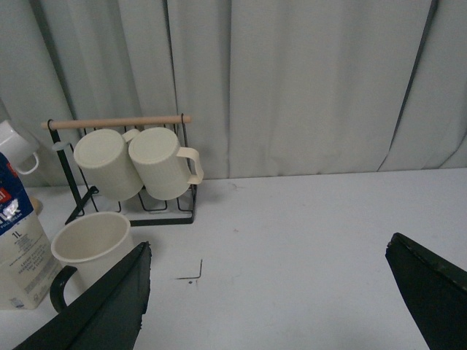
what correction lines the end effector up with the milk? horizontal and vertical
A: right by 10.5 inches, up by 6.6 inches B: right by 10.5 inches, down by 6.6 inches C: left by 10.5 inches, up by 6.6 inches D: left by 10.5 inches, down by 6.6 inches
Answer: D
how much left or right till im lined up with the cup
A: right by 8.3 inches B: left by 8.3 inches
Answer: B
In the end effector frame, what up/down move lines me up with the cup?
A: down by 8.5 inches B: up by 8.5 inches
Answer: A
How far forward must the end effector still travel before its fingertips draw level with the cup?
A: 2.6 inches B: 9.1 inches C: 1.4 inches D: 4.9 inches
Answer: B
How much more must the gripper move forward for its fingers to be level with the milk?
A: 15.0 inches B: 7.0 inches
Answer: B
